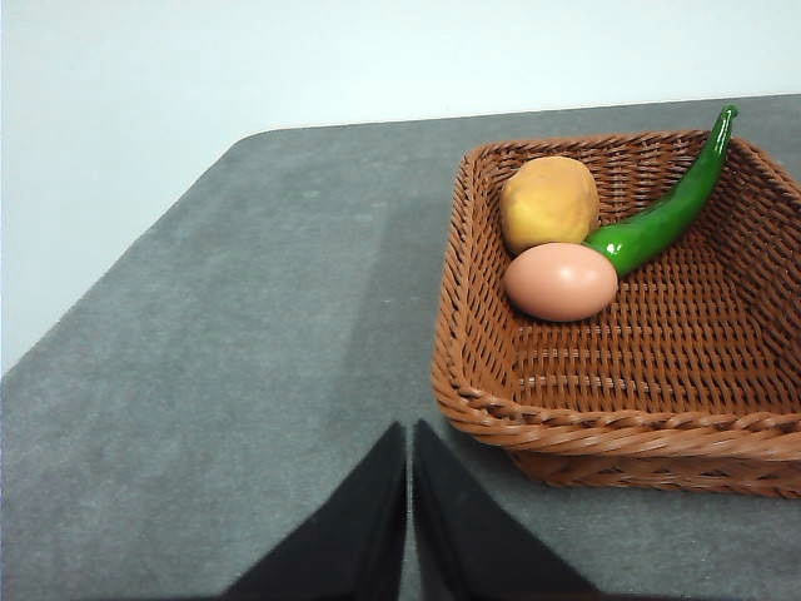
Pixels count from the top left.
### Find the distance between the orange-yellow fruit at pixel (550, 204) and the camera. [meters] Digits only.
0.338

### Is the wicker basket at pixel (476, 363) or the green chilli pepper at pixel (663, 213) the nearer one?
wicker basket

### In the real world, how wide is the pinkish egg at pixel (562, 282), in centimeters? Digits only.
4.2

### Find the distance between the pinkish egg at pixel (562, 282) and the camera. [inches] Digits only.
11.7

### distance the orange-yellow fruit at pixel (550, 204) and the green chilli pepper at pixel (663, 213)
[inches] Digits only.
3.0

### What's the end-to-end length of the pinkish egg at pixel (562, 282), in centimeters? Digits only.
6.0

